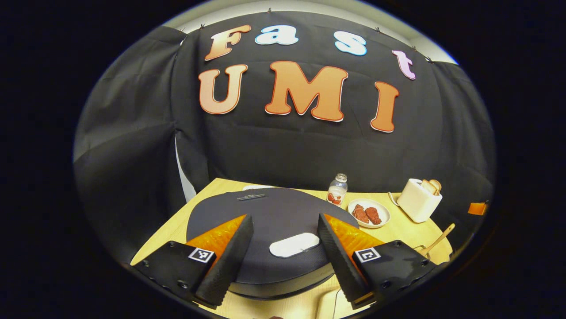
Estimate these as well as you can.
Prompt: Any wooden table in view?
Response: Yep

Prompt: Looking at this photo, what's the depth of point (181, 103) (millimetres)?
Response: 674 millimeters

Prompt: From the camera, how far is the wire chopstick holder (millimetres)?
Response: I'd need a view that shows the wire chopstick holder, and this one doesn't.

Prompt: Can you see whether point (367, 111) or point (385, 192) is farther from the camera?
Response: Point (385, 192)

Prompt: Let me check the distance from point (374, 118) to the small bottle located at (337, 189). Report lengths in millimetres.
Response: 468 millimeters

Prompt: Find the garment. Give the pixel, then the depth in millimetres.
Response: The camera can't see the garment from here.

